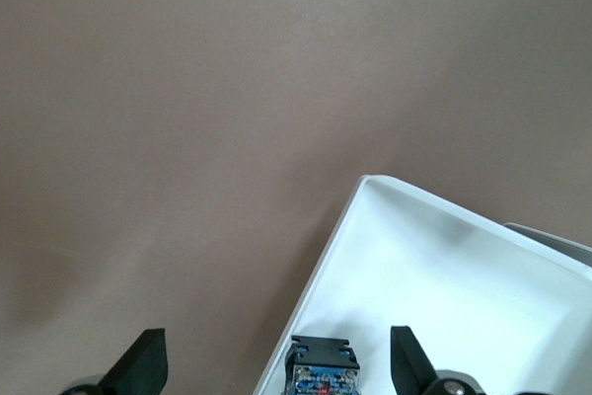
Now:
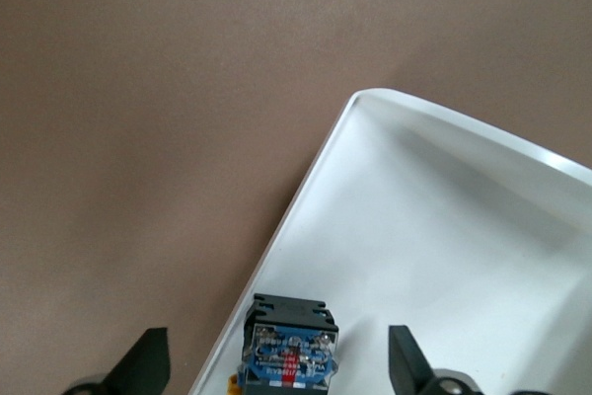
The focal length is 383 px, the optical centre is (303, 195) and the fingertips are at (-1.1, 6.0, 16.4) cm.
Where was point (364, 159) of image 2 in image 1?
[375, 229]
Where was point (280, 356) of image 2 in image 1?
[315, 389]
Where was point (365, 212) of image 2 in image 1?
[379, 269]
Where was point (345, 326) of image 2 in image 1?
[365, 360]
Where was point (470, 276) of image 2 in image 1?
[468, 314]
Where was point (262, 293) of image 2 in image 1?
[299, 335]
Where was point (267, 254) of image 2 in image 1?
[302, 304]
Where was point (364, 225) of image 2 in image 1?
[378, 279]
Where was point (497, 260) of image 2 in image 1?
[491, 301]
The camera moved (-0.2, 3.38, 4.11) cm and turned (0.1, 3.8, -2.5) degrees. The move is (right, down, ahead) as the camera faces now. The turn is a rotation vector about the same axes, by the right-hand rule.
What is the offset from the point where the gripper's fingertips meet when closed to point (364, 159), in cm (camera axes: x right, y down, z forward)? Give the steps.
Match in image 1: (375, 229)
Lens distortion: small
With the camera's turn undone = (375, 229) rotated by (-0.1, -3.8, 2.5) degrees = (347, 232)
Disparity in y = 232 - 159 = 73 px
Pixels from centre = 232 - 195 = 37 px
Depth = (focal length × move down - pixels from centre × move ahead) / disparity = (383 × 3.38 - 37 × 4.11) / 73 = (1294.54 - 152.07) / 73 = 1142.47 / 73 = 15.7 cm
Right of the camera = (x - centre x) × depth / focal length = (364 - 303) × 15.7 / 383 = 2.5 cm
Down from the camera = (y - centre y) × depth / focal length = (159 - 195) × 15.7 / 383 = -1.5 cm
From the fingertips = (right, down, depth) - fingertips = (2.5, -1.5, 15.7) - (-1.1, 6.0, 16.4) = (3.6, -7.5, -0.7) cm
Between the fingers? no
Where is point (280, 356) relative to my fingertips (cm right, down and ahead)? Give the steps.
Match in image 1: (315, 389)
Lens distortion: small
With the camera's turn undone = (315, 389) rotated by (-0.1, -3.8, 2.5) degrees = (281, 390)
Disparity in y = 390 - 356 = 34 px
Pixels from centre = 390 - 195 = 195 px
Depth = (focal length × move down - pixels from centre × move ahead) / disparity = (383 × 3.38 - 195 × 4.11) / 34 = (1294.54 - 801.45) / 34 = 493.09 / 34 = 14.5 cm
Right of the camera = (x - centre x) × depth / focal length = (280 - 303) × 14.5 / 383 = -0.9 cm
Down from the camera = (y - centre y) × depth / focal length = (356 - 195) × 14.5 / 383 = 6.1 cm
From the fingertips = (right, down, depth) - fingertips = (-0.9, 6.1, 14.5) - (-1.1, 6.0, 16.4) = (0.2, 0.1, -1.9) cm
Between the fingers? yes
